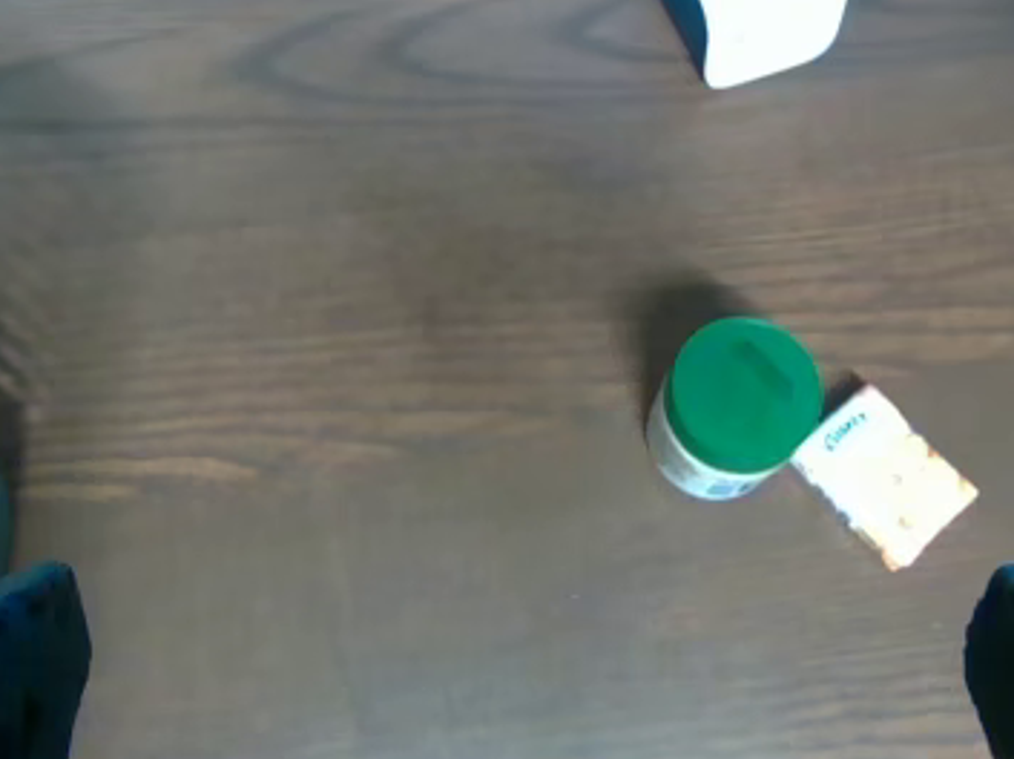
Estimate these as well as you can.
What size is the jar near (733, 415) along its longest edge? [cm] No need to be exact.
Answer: close to 9 cm
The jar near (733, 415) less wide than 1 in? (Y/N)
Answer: N.
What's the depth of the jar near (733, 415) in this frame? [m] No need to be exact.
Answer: Around 0.41 m.
